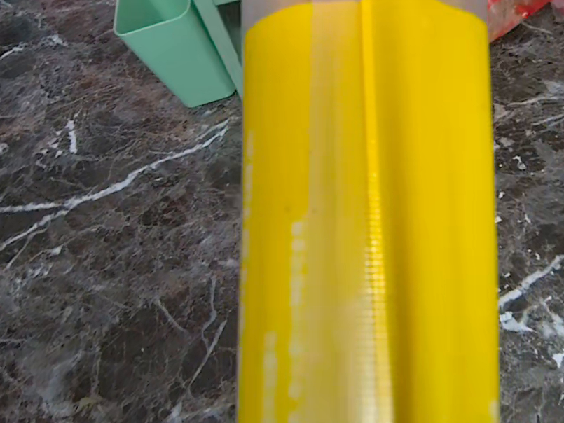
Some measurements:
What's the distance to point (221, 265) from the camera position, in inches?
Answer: about 15.2 inches
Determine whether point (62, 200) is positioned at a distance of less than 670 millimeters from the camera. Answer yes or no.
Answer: yes
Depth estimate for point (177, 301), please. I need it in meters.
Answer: about 0.384 meters
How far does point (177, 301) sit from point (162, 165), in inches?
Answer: about 4.7 inches
